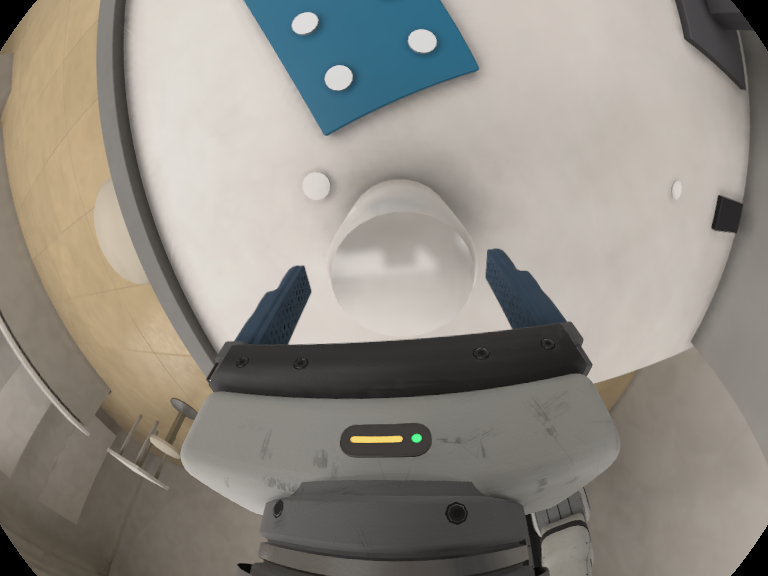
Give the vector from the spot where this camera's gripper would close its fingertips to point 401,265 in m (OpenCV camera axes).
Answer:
(0.003, -0.003, -0.002)

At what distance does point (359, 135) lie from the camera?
0.20 meters

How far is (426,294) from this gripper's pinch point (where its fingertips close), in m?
0.03

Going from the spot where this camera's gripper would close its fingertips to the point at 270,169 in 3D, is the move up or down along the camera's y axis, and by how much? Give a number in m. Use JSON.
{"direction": "up", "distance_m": 0.098}

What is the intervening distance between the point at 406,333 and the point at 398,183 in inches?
4.48

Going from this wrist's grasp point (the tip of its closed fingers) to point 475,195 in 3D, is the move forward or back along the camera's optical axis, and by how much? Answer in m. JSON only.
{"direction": "forward", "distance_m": 0.063}

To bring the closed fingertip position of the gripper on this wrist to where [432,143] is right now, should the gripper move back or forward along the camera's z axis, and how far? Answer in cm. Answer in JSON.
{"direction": "forward", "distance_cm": 4.1}

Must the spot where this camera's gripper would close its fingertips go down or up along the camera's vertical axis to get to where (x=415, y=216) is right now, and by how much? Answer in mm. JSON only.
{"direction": "up", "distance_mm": 29}

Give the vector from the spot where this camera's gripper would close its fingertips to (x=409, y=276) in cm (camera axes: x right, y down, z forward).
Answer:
(0.8, 0.3, 0.1)

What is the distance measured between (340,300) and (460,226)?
0.291 ft

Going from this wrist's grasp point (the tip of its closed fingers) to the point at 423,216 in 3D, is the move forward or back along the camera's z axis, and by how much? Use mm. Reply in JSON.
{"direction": "back", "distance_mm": 19}

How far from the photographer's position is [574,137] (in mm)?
185

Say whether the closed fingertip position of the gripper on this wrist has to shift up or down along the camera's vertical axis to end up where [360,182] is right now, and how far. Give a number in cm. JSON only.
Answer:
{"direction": "up", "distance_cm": 8.2}

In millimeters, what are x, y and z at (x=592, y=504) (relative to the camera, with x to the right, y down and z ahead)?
(2359, 2449, 1709)

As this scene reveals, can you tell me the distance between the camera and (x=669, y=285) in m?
0.26

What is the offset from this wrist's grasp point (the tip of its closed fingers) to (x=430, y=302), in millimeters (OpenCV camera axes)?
(23, 20, 11)

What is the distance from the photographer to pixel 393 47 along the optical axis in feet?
0.50

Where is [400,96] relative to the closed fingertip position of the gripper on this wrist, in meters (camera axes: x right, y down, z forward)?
(0.006, -0.139, 0.012)

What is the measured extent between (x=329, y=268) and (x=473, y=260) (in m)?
0.09

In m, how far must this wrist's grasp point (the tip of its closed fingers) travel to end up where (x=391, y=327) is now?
0.04
